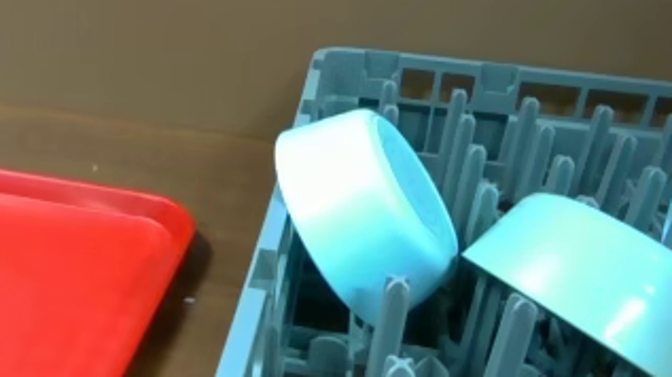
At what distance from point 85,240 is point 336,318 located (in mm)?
179

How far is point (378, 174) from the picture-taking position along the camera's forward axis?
0.322 meters

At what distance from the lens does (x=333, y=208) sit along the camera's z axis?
12.57 inches

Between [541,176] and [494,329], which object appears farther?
[541,176]

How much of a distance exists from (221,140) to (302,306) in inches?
10.08

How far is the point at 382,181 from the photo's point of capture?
322mm

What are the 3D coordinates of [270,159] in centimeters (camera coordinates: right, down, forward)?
(-5.9, -2.5, 60.0)

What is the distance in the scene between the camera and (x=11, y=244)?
43.5 centimetres

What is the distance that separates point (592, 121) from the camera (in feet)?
1.835

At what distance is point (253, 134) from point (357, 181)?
32.9 cm

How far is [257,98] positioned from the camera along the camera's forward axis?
61.8 centimetres

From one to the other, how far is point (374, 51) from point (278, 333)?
1.023 ft

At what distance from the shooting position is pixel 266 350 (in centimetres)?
28.4

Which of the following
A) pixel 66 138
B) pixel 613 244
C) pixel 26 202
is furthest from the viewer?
pixel 66 138

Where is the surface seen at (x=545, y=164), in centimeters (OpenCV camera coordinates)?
(15.5, -1.9, 54.3)

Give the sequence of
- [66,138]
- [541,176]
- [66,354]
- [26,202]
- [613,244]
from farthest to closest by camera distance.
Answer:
[66,138] → [541,176] → [26,202] → [66,354] → [613,244]

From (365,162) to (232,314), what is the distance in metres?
0.144

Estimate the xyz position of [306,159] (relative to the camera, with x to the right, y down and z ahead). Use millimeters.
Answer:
(-15, -14, 331)

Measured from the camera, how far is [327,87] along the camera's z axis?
0.561 metres

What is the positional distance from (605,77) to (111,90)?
0.427 metres

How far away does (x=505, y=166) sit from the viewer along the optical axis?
562mm

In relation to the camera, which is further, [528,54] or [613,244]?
[528,54]

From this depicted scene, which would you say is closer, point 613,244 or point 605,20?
point 613,244
